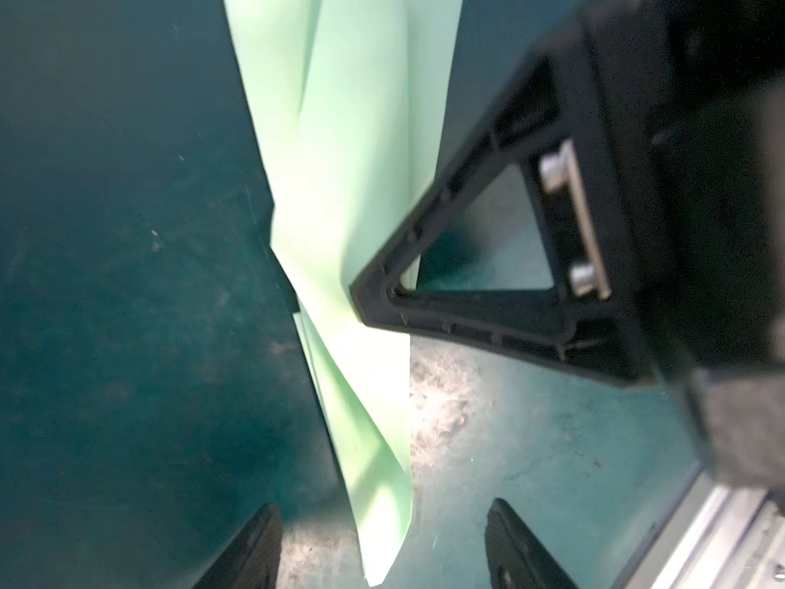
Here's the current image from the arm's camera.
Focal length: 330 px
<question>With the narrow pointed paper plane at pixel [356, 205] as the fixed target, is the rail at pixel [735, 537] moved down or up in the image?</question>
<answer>Up</answer>
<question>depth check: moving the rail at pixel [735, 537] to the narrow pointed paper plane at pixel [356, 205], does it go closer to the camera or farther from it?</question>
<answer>Closer</answer>
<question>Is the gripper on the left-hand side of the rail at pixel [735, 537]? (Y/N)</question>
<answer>Y</answer>
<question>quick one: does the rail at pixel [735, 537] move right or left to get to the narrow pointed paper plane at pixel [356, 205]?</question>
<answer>Left</answer>
